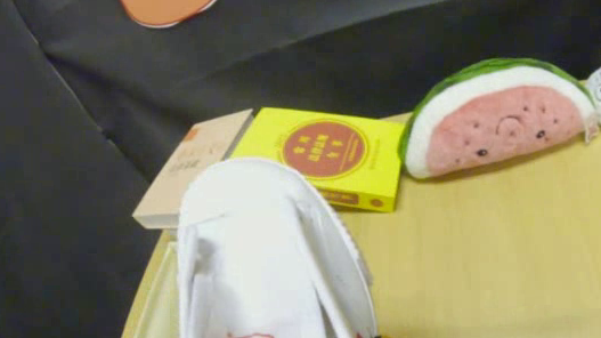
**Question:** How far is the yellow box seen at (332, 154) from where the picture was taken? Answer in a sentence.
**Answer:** From where the picture was taken, the yellow box seen at (332, 154) is about 56.7 cm away.

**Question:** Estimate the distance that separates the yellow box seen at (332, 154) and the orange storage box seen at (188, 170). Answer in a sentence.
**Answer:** distance from the yellow box seen at (332, 154) to the orange storage box seen at (188, 170) is roughly 25.7 cm

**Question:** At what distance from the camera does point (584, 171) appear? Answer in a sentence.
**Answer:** Point (584, 171) has a depth from the camera of 40.7 cm.

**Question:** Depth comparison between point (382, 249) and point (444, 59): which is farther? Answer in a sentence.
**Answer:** Comparing point (382, 249) with point (444, 59), the object at greater depth is point (444, 59).

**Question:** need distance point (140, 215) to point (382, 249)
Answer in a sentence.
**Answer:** In the real scene, point (140, 215) and point (382, 249) are separated by 40.5 cm, point to point.

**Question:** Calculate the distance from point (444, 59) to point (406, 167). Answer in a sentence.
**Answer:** The distance separating point (444, 59) and point (406, 167) is roughly 34.3 cm.

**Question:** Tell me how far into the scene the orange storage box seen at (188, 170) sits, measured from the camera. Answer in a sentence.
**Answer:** The orange storage box seen at (188, 170) is at a depth of 63.0 cm.

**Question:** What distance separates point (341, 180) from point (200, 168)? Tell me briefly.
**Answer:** Straight-line distance, point (341, 180) to point (200, 168): 25.1 cm.

